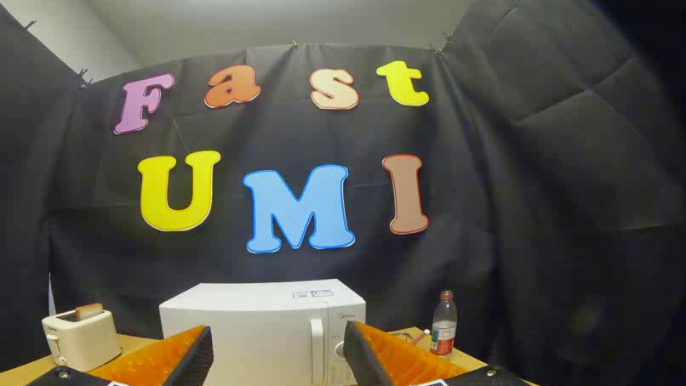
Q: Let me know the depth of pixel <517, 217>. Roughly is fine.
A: ~31 inches.
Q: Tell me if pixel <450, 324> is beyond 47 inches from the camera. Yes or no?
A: No.
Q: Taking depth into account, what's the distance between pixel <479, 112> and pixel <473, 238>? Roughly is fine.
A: ~22 inches.
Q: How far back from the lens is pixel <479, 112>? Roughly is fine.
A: ~38 inches.
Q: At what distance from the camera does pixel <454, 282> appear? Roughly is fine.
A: ~34 inches.
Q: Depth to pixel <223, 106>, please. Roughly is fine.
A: ~37 inches.
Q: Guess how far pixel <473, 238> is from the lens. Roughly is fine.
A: ~34 inches.
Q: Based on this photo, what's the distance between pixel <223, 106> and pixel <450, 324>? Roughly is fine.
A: ~42 inches.
